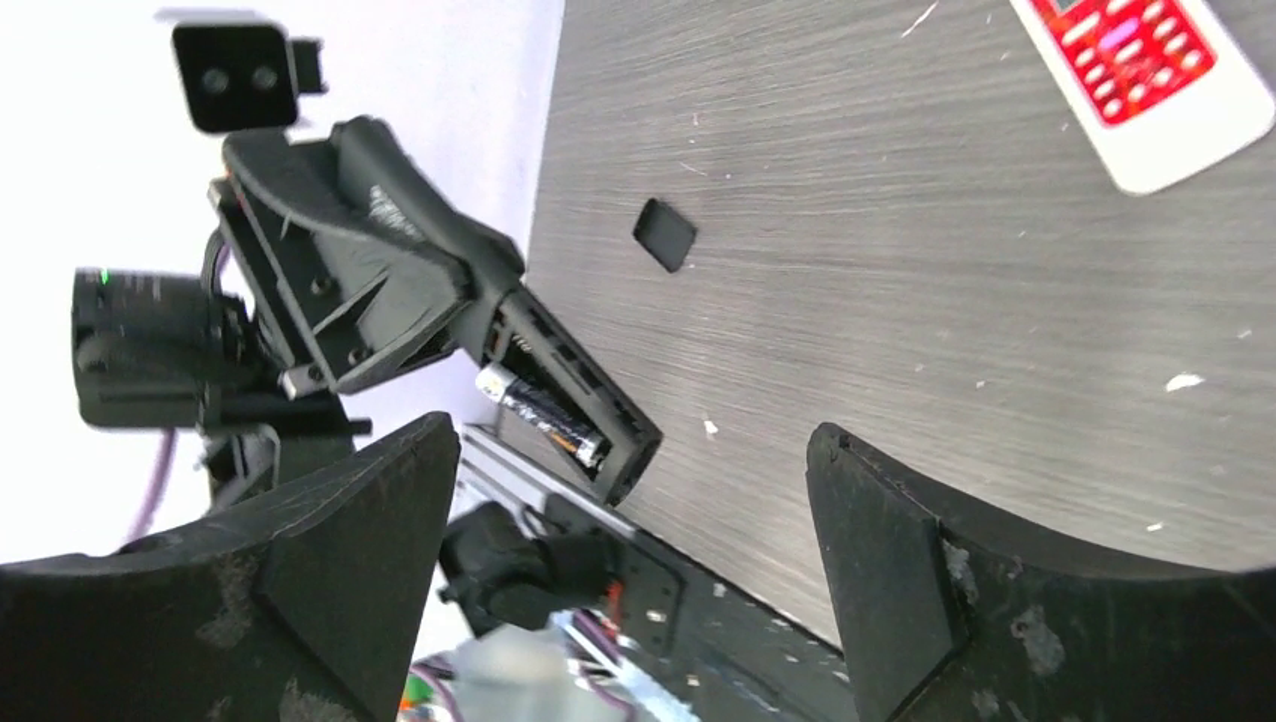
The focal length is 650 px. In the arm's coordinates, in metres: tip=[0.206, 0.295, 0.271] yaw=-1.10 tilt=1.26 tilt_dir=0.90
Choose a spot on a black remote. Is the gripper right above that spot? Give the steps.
Black remote: at (580, 384)
Spot straight below the gripper: (1064, 456)
Gap right in the picture ≈ -0.029 m
Gap up in the picture ≈ 0.015 m
Picture right, in the arm's axes = (cos(yaw), sin(yaw)) = (cos(-1.10), sin(-1.10)) = (0.454, -0.891)
Picture up, in the arm's axes = (-sin(yaw), cos(yaw)) = (0.891, 0.454)
Move = gap right × picture right + gap up × picture up = -0.029 × (0.454, -0.891) + 0.015 × (0.891, 0.454) = (0.000, 0.033) m
New position = tip + move = (0.206, 0.295) + (0.000, 0.033) = (0.206, 0.328) m
Length of the move = √(0.000² + 0.033²) = 0.033 m
Lined up (within 0.02 m)? 0.033 ≥ 0.02, so no
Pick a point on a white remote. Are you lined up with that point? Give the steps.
White remote: at (1144, 75)
Spot straight below the gripper: (1064, 456)
Gap right in the picture ≈ 0.052 m
Gap up in the picture ≈ 0.160 m
Picture right, in the arm's axes = (cos(yaw), sin(yaw)) = (cos(-1.10), sin(-1.10)) = (0.454, -0.891)
Picture up, in the arm's axes = (-sin(yaw), cos(yaw)) = (0.891, 0.454)
Move = gap right × picture right + gap up × picture up = 0.052 × (0.454, -0.891) + 0.160 × (0.891, 0.454) = (0.166, 0.026) m
New position = tip + move = (0.206, 0.295) + (0.166, 0.026) = (0.372, 0.321) m
Length of the move = √(0.166² + 0.026²) = 0.168 m
Lined up (within 0.02 m)? 0.168 ≥ 0.02, so no
